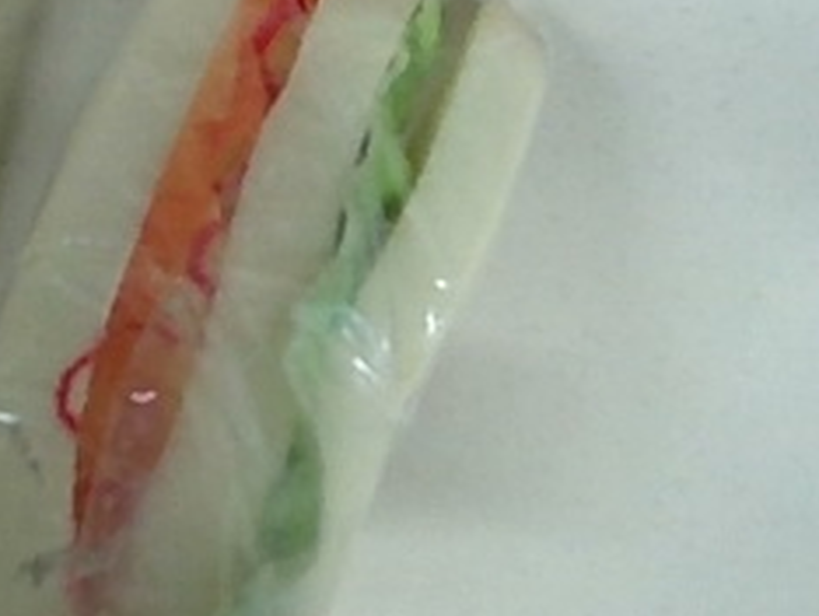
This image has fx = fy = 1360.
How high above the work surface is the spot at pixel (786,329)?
about 0.0 cm

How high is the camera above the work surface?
about 19.7 cm

